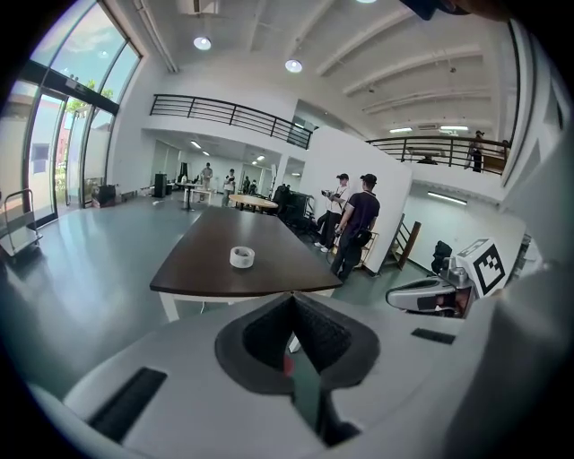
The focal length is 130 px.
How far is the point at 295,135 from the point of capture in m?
4.845

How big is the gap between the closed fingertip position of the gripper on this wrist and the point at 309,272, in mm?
624

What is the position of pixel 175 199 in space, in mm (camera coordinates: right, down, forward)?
(-4398, -1069, 4310)

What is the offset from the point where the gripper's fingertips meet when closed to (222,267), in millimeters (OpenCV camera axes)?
(-292, 123, 429)

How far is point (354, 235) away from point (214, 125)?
5.261m

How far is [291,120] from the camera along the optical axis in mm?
4710

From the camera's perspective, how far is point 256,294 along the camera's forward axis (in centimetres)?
46.4

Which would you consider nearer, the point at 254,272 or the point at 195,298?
the point at 195,298

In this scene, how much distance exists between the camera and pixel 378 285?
2065 mm

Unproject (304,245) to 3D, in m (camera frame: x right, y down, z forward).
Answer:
(0.122, 0.142, 1.038)

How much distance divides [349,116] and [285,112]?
337.1cm

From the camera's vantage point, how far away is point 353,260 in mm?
1734

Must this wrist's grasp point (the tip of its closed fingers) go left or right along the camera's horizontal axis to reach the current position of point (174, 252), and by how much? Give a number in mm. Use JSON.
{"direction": "left", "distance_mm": 528}

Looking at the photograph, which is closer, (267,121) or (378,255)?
(378,255)

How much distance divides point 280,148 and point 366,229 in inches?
177.59

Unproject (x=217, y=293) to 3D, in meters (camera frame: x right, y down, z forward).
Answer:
(-0.246, 0.231, 0.409)

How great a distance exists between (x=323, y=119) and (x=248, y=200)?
6347mm

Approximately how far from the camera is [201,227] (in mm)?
830

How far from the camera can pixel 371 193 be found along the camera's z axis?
1.757 meters

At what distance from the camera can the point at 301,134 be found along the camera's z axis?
5.173m

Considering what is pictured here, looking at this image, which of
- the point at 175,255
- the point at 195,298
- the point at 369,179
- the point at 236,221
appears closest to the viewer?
the point at 195,298

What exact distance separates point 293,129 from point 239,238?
5523mm

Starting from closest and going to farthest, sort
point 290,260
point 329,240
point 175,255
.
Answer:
point 175,255
point 290,260
point 329,240

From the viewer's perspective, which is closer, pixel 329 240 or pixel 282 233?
pixel 282 233

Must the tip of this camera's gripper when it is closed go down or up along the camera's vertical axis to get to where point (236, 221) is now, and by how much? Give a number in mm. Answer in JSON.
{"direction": "up", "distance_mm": 98}

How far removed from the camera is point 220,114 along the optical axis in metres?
3.633

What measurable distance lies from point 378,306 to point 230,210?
7.604 feet
